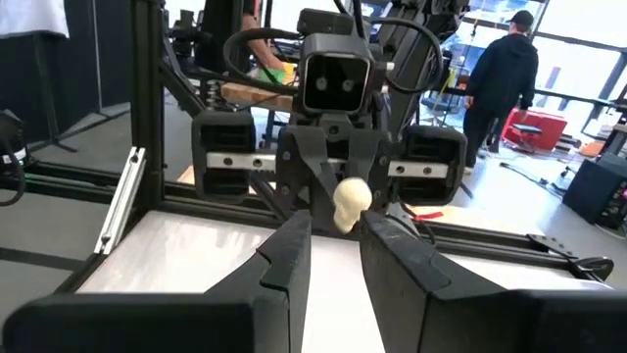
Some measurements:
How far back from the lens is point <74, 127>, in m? ~2.670 m.
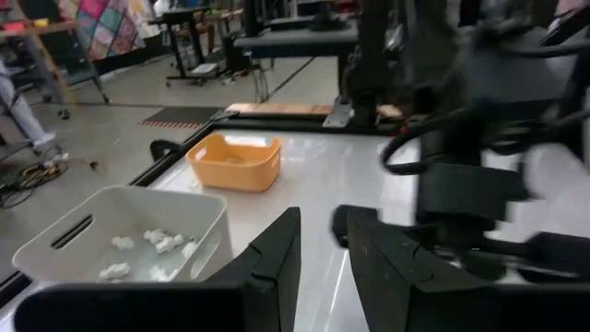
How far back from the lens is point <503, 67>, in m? ~0.190 m.
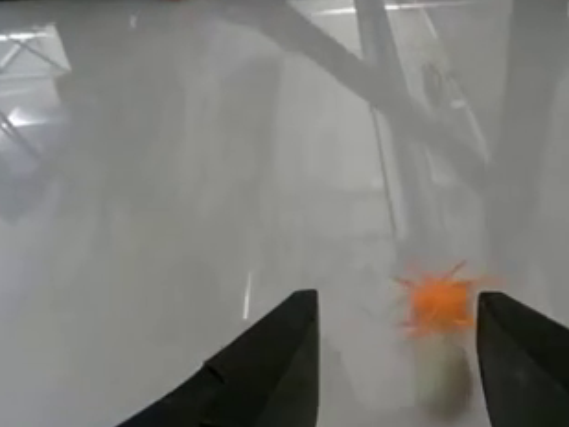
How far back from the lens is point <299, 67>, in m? ~0.321 m.
